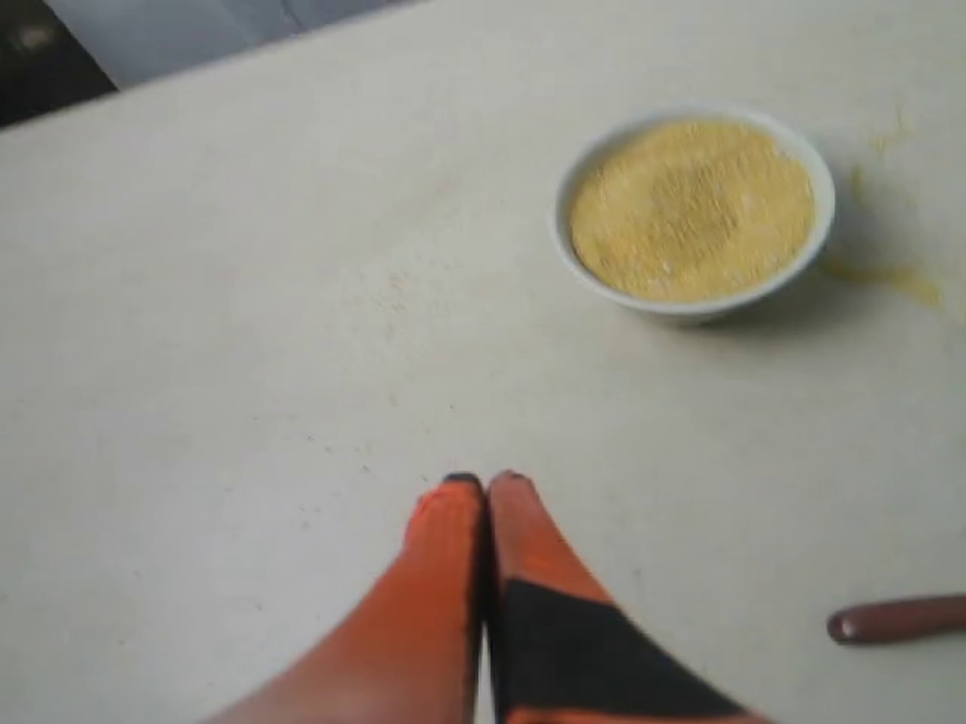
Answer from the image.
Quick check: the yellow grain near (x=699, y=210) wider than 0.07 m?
yes
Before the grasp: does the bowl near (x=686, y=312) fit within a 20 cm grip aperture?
yes
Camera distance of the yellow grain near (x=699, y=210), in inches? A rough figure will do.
It's roughly 14 in from the lens.
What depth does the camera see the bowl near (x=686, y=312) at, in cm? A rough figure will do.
It's roughly 32 cm from the lens.
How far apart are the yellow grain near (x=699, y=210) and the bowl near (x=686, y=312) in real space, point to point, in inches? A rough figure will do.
My estimate is 2 in.
